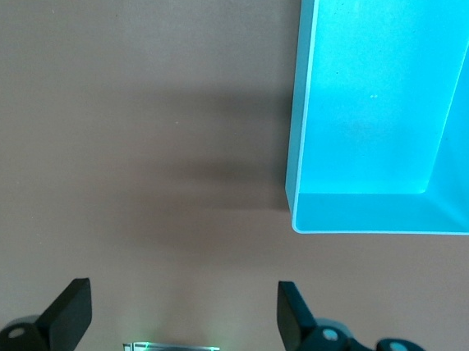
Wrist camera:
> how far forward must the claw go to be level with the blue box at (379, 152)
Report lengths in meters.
0.319 m in the pointing direction.
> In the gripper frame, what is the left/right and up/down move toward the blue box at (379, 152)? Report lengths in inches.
You'd move 10.7 in to the right and 2.2 in up.
